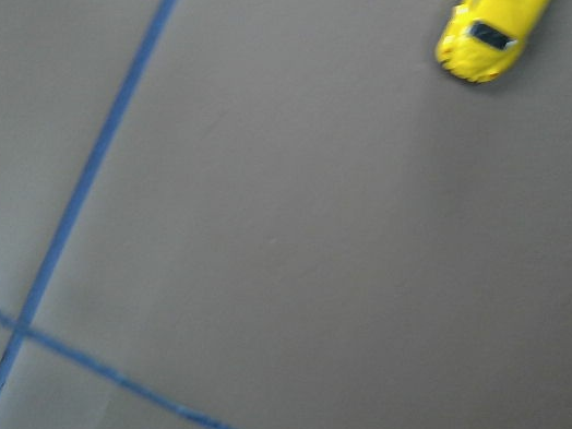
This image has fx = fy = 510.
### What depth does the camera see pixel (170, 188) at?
35.0 cm.

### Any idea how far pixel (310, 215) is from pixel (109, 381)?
19.3 cm.

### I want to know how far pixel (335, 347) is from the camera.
35.9 cm.

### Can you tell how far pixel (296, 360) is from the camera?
36.2 cm.

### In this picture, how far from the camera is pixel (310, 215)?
34.7 cm.

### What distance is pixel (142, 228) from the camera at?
35.5 cm.

